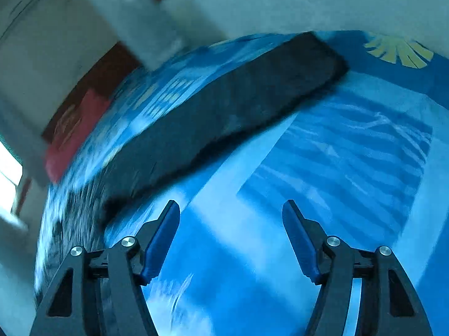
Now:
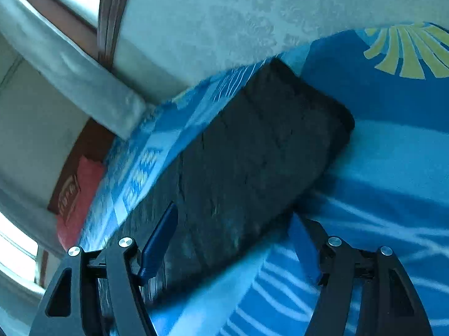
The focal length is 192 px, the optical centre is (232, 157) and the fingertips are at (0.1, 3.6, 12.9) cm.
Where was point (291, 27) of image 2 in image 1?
[323, 18]
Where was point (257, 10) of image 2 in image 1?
[307, 1]
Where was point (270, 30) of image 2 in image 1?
[309, 16]
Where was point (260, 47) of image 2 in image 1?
[298, 24]
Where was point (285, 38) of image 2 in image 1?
[318, 24]
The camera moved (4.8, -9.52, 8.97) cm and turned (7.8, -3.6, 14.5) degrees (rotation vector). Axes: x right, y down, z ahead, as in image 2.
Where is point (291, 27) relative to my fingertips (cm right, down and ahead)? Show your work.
Same point in image 1: (323, 18)
Lens distortion: too large to triangulate
Estimated depth ≈ 18.6 cm
Right of the camera ≈ 7.3 cm
Down from the camera ≈ -15.9 cm
Offset = (right, down, depth) - fingertips = (7.3, -15.9, 18.6) - (0.1, 3.6, 12.9) = (7.2, -19.5, 5.7) cm
Between the fingers? no
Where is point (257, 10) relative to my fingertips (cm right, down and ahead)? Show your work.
Same point in image 1: (307, 1)
Lens distortion: too large to triangulate
Estimated depth ≈ 18.7 cm
Right of the camera ≈ 3.3 cm
Down from the camera ≈ -18.5 cm
Offset = (right, down, depth) - fingertips = (3.3, -18.5, 18.7) - (0.1, 3.6, 12.9) = (3.2, -22.1, 5.8) cm
Between the fingers? no
